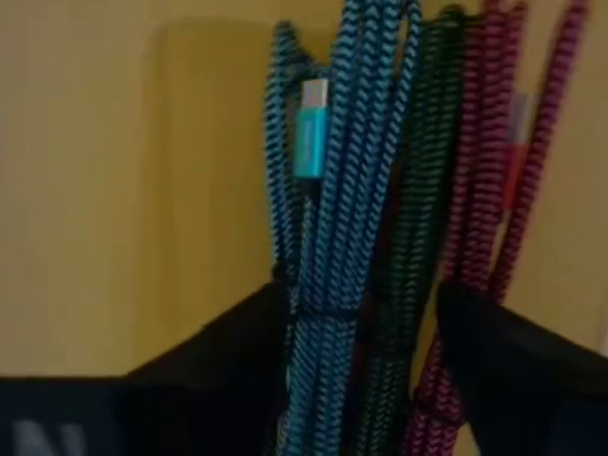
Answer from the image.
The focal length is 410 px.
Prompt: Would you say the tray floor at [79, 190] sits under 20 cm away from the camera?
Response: Yep

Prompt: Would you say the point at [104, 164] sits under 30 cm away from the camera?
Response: Yep

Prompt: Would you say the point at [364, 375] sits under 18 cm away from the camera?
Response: Yep

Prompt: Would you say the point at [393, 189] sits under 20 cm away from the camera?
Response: Yep

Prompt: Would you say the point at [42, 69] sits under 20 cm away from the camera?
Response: Yep

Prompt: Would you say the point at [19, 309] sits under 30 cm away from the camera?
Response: Yep

